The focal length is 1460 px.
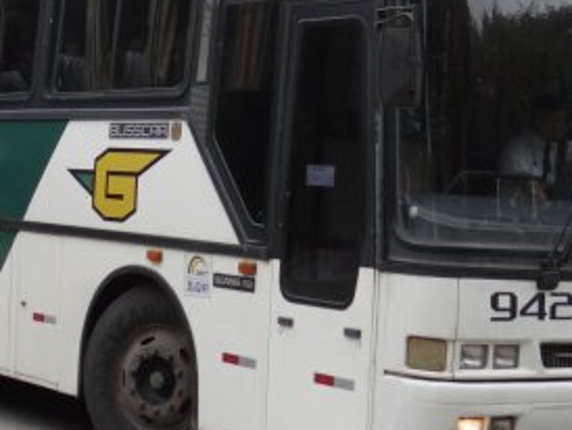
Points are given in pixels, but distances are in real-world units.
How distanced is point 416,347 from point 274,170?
1305 mm

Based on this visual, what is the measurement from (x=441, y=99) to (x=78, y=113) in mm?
2933

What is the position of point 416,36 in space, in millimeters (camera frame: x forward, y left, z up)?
(6567, -588, 805)

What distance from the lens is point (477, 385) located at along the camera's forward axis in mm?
6567

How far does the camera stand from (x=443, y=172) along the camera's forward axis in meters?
6.70

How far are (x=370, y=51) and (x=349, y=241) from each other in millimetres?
903

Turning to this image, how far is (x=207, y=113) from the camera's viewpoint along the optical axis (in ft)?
25.6

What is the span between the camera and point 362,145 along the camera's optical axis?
6.85 metres

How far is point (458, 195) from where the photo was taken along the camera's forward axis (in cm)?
671

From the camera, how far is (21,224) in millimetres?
9403

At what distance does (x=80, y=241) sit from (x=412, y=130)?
2.85m

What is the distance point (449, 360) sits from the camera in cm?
654

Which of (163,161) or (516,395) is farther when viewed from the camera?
(163,161)

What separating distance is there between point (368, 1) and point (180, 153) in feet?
5.19

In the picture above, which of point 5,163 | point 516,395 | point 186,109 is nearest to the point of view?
point 516,395

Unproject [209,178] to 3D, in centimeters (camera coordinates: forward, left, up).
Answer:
(775, 41, 20)

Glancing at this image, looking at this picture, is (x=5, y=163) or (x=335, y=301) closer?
(x=335, y=301)

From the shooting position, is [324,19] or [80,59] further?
[80,59]

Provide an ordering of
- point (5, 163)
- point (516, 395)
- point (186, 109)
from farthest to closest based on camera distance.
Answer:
point (5, 163) → point (186, 109) → point (516, 395)

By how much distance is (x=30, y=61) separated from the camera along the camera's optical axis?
9.44 meters

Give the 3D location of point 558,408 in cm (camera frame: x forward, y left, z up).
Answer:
(678, -125, -89)

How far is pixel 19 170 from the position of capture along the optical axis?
30.9ft

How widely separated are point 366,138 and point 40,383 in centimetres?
341
